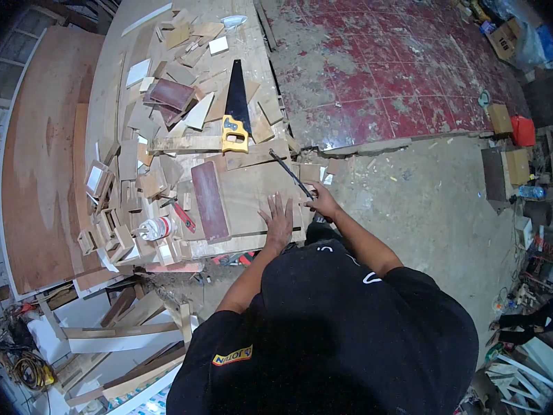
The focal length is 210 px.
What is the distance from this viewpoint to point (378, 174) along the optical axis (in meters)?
1.352

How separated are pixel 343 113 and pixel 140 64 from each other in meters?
1.252

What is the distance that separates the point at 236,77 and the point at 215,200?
48.9cm

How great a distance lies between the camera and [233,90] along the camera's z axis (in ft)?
2.352

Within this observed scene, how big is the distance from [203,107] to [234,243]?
1.786 ft

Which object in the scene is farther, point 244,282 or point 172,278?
point 172,278

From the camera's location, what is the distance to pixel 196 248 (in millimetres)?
790

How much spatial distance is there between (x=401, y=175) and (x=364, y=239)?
3.614 feet

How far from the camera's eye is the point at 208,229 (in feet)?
2.390

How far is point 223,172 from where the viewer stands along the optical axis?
0.744 metres

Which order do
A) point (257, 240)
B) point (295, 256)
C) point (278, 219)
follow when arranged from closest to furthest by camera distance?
point (295, 256) < point (278, 219) < point (257, 240)

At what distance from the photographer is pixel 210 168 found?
719 millimetres

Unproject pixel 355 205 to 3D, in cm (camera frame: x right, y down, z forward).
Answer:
(53.5, -1.3, 138.4)

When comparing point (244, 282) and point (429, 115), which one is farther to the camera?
point (429, 115)

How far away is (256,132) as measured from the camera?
70.8 cm

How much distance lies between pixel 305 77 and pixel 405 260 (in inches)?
59.37

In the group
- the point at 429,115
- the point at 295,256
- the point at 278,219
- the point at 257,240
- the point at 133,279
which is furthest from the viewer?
the point at 133,279

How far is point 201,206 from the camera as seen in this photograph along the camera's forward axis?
72.9cm

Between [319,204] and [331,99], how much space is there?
93.4 cm

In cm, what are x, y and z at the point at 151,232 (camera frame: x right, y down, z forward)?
(-45.2, 8.7, 67.3)

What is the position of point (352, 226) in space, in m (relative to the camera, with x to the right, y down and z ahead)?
(0.208, 0.052, 0.556)

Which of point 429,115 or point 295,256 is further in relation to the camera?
point 429,115

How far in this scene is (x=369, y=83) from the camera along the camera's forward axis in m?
1.185
